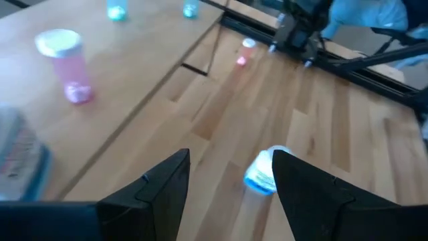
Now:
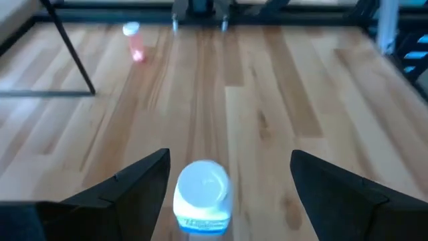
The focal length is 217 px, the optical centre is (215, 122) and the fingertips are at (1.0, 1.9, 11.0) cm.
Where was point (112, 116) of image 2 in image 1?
[215, 96]
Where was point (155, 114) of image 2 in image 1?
[243, 107]
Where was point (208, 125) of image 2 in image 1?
[275, 130]
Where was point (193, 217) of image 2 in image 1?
[262, 172]
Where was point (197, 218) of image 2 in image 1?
[264, 174]
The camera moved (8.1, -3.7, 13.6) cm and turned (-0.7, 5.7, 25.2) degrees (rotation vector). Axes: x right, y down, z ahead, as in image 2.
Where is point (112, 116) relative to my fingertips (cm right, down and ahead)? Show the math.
Same point in image 1: (215, 96)
Lens distortion: small
With the camera's turn undone = (215, 96) rotated by (0.7, -5.7, -25.2) degrees = (182, 100)
Parallax in x = 182 - 112 = 70 px
Pixels from centre = 182 - 215 = -33 px
Depth = (focal length * move right - pixels from centre * move ahead) / parallax = (217 * 8.1 - (-33) * 13.6) / 70 = (1757.7 - (-448.8)) / 70 = 2206.5 / 70 = 31.5 cm
Right of the camera: about -15.2 cm
Down from the camera: about -0.8 cm
From the fingertips = (right, down, depth) - fingertips = (-15.2, -0.8, 31.5) - (1.0, 1.9, 11.0) = (-16.2, -2.7, 20.5) cm
Is that point where the fingertips would close? no
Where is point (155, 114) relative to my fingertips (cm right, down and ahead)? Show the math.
Same point in image 1: (243, 107)
Lens distortion: small
With the camera's turn undone = (243, 107) rotated by (0.7, -5.7, -25.2) degrees = (212, 99)
Parallax in x = 212 - 155 = 57 px
Pixels from centre = 212 - 215 = -3 px
Depth = (focal length * move right - pixels from centre * move ahead) / parallax = (217 * 8.1 - (-3) * 13.6) / 57 = (1757.7 - (-40.8)) / 57 = 1798.5 / 57 = 31.6 cm
Right of the camera = (x - centre x) * depth / focal length = (155 - 215) * 31.6 / 217 = -8.7 cm
Down from the camera = (y - centre y) * depth / focal length = (114 - 122) * 31.6 / 217 = -1.2 cm
From the fingertips = (right, down, depth) - fingertips = (-8.7, -1.2, 31.6) - (1.0, 1.9, 11.0) = (-9.7, -3.1, 20.6) cm
Is that point where the fingertips would close? no
